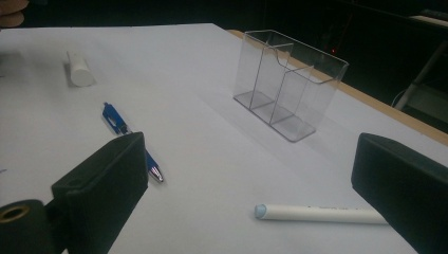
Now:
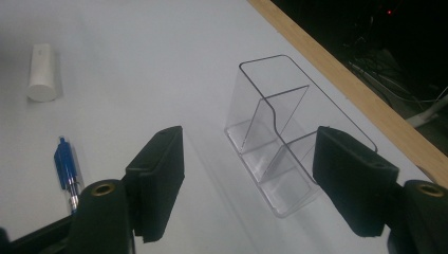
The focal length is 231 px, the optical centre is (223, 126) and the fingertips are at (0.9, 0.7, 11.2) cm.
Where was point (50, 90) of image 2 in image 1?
[89, 75]
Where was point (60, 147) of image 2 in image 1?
[106, 107]
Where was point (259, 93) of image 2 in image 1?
[262, 44]
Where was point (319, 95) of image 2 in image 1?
[303, 48]
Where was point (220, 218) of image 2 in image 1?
[246, 145]
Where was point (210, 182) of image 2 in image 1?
[232, 126]
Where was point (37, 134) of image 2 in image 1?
[83, 104]
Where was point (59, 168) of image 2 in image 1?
[109, 119]
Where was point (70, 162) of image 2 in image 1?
[117, 115]
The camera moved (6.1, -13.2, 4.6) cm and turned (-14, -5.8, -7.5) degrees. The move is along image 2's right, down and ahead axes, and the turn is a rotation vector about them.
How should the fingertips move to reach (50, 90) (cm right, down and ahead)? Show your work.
Same point in image 1: (89, 75)
Lens distortion: small
Without the rotation = (89, 75) rotated by (14, 5.8, 7.5) degrees = (119, -1)
Shift in y = -1 − 90 = -91 px
Pixels from centre = -1 − 126 = -127 px
Depth = (focal length × move down − pixels from centre × move ahead) ÷ shift = (231 × (-13.2) − (-127) × 4.6) ÷ (-91) = (-3049.2 − (-584.2)) ÷ (-91) = -2465 ÷ (-91) = 27.1 cm
Right of the camera ≈ -20.7 cm
Down from the camera ≈ -4.3 cm
From the fingertips = (right, down, depth) − fingertips = (-20.7, -4.3, 27.1) − (0.9, 0.7, 11.2) = (-21.6, -5.0, 15.9) cm
Would the fingertips close on that exact spot? no
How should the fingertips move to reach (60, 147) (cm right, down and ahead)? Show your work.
Same point in image 1: (106, 107)
Lens distortion: small
Without the rotation = (106, 107) rotated by (14, 5.8, 7.5) degrees = (135, 36)
Shift in y = 36 − 147 = -111 px
Pixels from centre = 36 − 126 = -90 px
Depth = (focal length × move down − pixels from centre × move ahead) ÷ shift = (231 × (-13.2) − (-90) × 4.6) ÷ (-111) = (-3049.2 − (-414)) ÷ (-111) = -2635.2 ÷ (-111) = 23.7 cm
Right of the camera ≈ -16.9 cm
Down from the camera ≈ 2.2 cm
From the fingertips = (right, down, depth) − fingertips = (-16.9, 2.2, 23.7) − (0.9, 0.7, 11.2) = (-17.8, 1.5, 12.5) cm
Would the fingertips close on that exact spot? no
